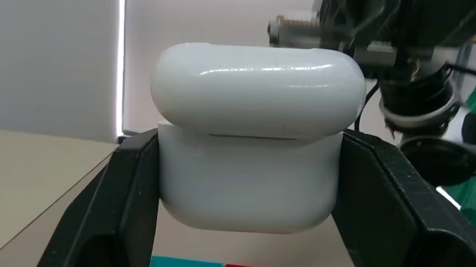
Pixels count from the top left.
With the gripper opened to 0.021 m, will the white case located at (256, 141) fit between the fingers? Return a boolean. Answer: False
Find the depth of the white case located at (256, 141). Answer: Roughly 0.087 m.
